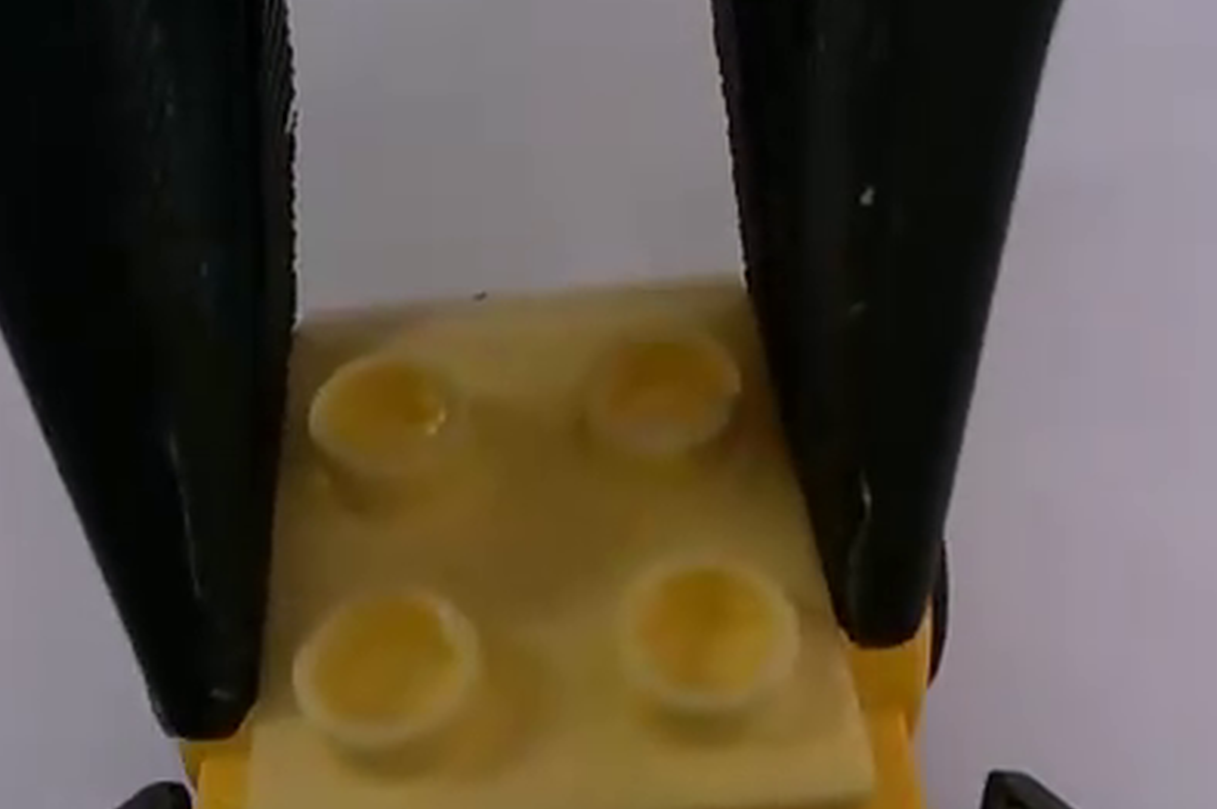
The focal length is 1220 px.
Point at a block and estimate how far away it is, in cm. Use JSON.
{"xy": [557, 702], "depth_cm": 7.1}
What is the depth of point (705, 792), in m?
0.07
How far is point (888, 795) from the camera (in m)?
0.08
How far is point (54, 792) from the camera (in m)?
0.11
